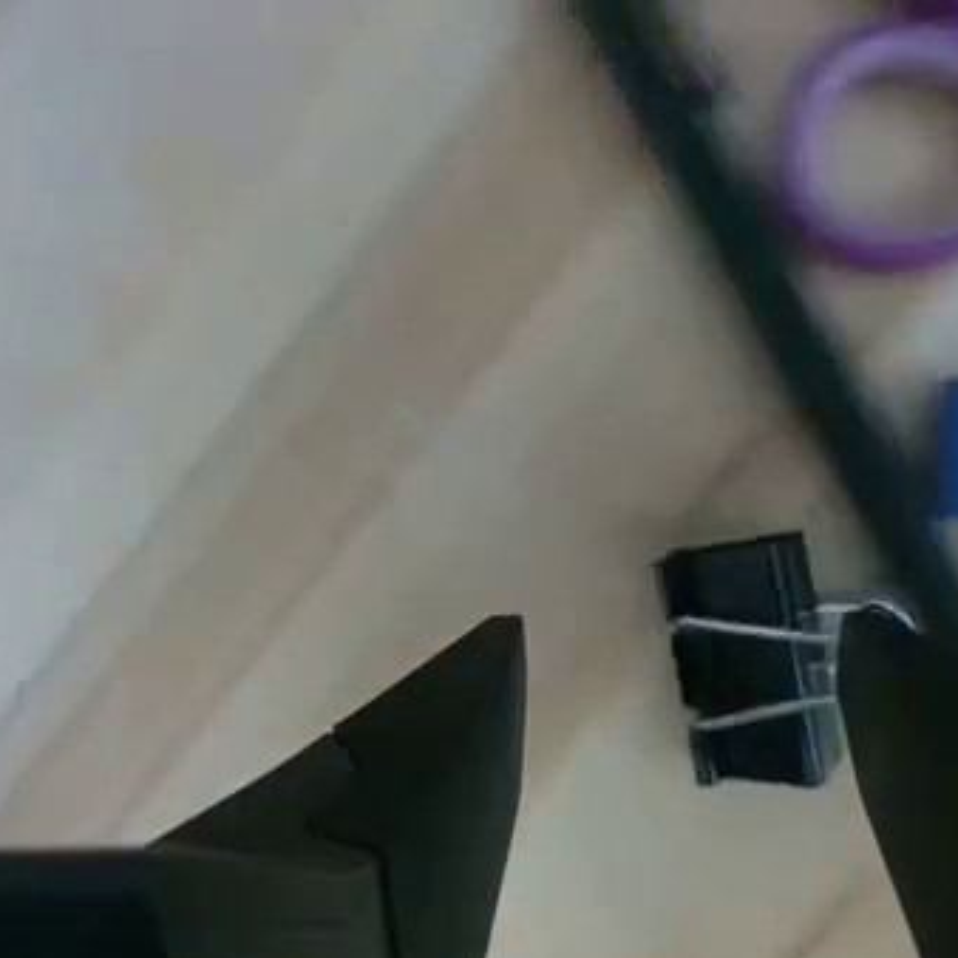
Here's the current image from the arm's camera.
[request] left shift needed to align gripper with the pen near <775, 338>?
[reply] no
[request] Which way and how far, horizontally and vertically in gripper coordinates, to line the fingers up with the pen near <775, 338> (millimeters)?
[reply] 11 millimeters right / 33 millimeters up
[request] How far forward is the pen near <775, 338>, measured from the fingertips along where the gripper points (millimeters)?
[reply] 34 millimeters
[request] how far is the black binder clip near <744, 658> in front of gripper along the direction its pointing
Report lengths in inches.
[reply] 0.6 inches
